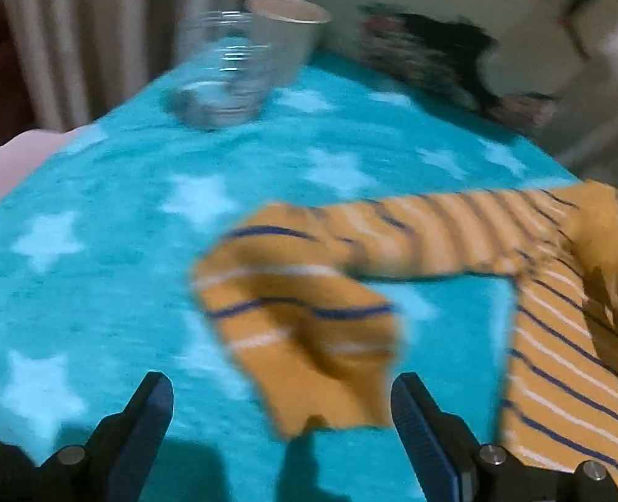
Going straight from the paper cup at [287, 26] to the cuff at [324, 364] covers 29.1 cm.
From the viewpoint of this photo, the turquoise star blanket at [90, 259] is 21.5 cm away.
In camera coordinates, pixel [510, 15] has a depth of 26.9 cm.
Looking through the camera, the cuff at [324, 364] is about 18.6 cm away.
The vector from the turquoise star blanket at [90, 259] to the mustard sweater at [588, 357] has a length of 38.1 cm.
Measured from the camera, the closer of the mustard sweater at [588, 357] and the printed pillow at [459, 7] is the mustard sweater.
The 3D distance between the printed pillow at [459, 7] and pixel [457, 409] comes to 34.3 cm.
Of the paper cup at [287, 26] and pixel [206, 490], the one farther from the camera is the paper cup at [287, 26].
